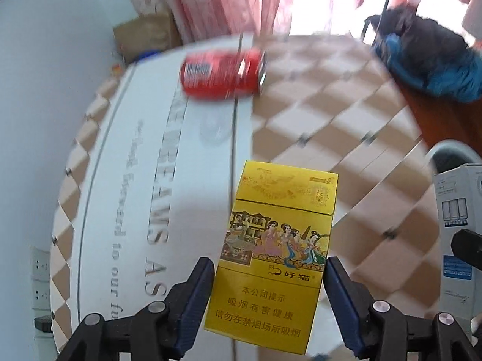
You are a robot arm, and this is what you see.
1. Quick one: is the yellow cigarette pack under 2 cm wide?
No.
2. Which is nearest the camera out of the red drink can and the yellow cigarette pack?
yellow cigarette pack
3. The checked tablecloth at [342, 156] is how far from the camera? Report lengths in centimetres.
25.9
